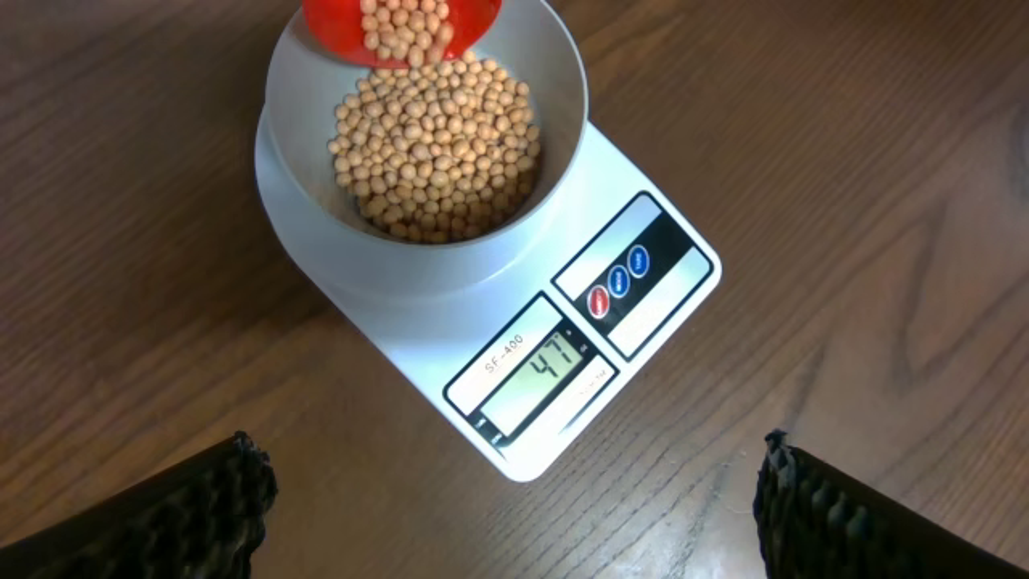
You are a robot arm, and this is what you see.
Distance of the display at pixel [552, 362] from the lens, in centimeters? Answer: 24.9 centimeters
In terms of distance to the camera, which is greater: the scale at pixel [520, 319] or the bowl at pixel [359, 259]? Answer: The scale
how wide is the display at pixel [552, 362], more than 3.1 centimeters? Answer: No
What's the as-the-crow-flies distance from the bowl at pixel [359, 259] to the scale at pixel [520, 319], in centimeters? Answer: 8.2 centimeters
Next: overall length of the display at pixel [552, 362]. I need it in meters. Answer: 0.051 meters
